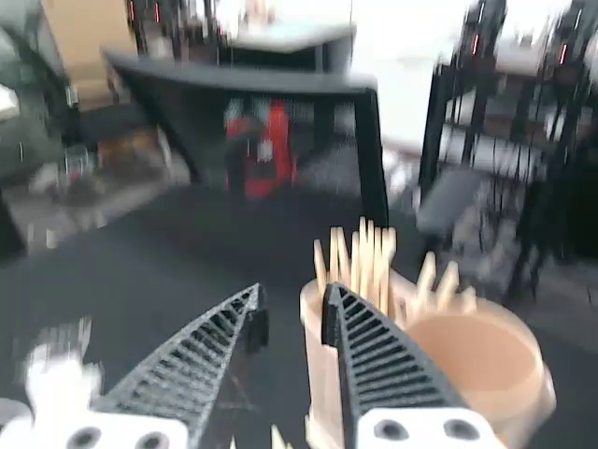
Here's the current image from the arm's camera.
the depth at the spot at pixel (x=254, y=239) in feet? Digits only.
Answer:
2.0
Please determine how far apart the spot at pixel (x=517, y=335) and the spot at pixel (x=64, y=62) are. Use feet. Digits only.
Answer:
7.6
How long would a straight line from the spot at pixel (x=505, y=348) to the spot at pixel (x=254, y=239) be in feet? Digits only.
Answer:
1.3
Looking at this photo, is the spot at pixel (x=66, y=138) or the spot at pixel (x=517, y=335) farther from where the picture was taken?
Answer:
spot at pixel (x=66, y=138)
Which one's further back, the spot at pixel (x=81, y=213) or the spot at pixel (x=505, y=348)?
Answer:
spot at pixel (x=81, y=213)
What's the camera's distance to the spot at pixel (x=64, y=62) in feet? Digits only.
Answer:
6.7
